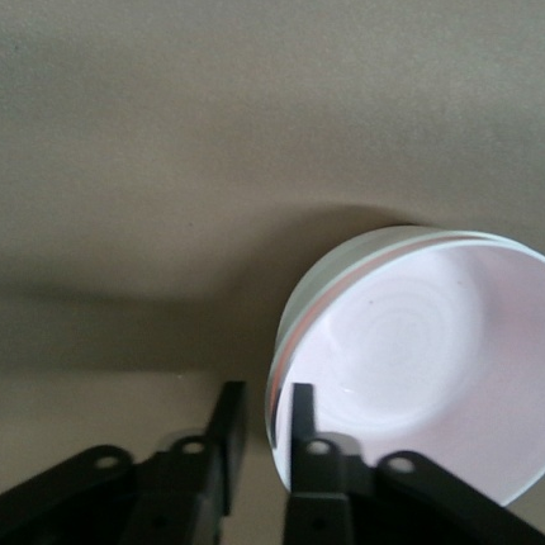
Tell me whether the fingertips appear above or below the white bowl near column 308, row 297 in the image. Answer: below
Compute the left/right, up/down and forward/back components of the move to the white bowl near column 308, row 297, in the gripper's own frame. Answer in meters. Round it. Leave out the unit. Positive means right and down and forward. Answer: 0.01, -0.04, 0.01
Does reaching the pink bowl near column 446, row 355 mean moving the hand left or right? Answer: right
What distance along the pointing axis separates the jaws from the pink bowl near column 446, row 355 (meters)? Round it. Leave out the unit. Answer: 0.04
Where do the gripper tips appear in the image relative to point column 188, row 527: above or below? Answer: above
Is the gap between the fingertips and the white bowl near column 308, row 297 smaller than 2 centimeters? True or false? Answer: false
